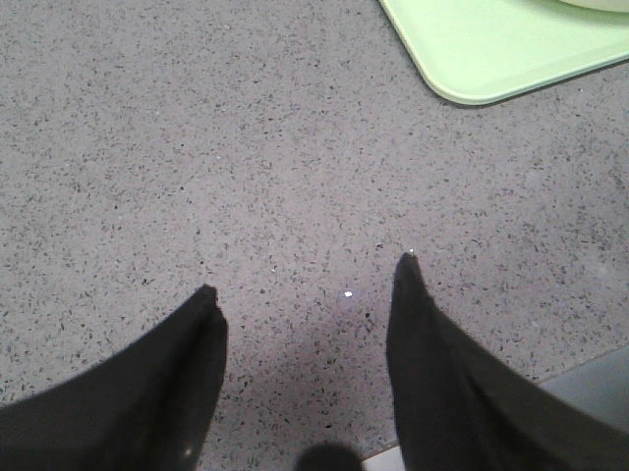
Could you check which is nearer to the camera, the spot at pixel (82, 392) or the spot at pixel (58, 121)? Answer: The spot at pixel (82, 392).
What distance is there between the spot at pixel (142, 194) and the spot at pixel (82, 392)? Answer: About 243 mm.
Is the camera closer to the spot at pixel (602, 336) than to the spot at pixel (223, 92)? Return a boolean. Answer: True
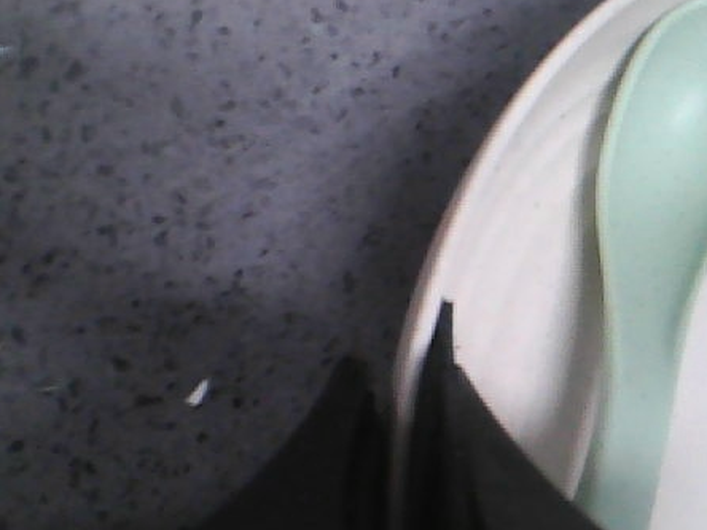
Could you check which is nearer to the camera, the spot at pixel (666, 43) or the spot at pixel (158, 516)? Answer: The spot at pixel (158, 516).
What distance is there between the spot at pixel (158, 516) and the spot at pixel (230, 40)? Answer: About 85 mm.
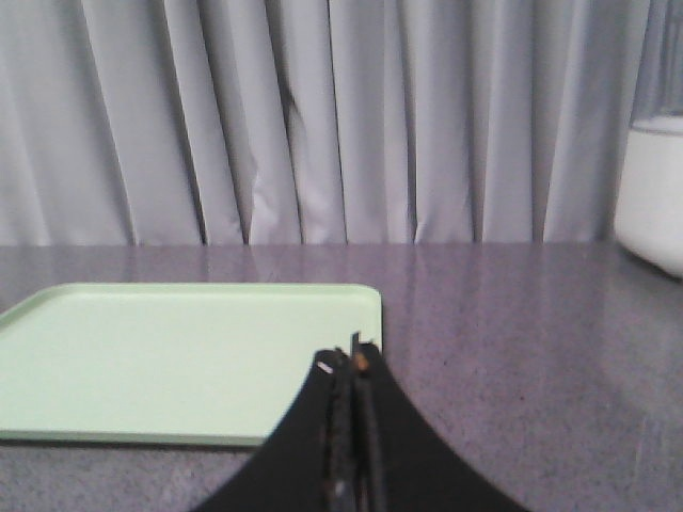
Could you check which is nearer to the camera, the spot at pixel (286, 384) or the spot at pixel (299, 147)? Answer: The spot at pixel (286, 384).
What distance is there between the spot at pixel (479, 177) and the spot at pixel (59, 242)? Answer: About 643 mm.
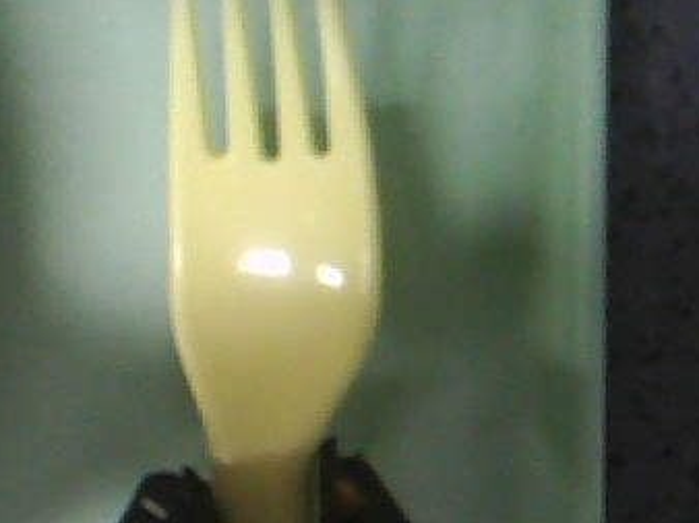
What distance is there between the spot at pixel (482, 151) and the spot at pixel (354, 391)? Answer: About 36 mm.
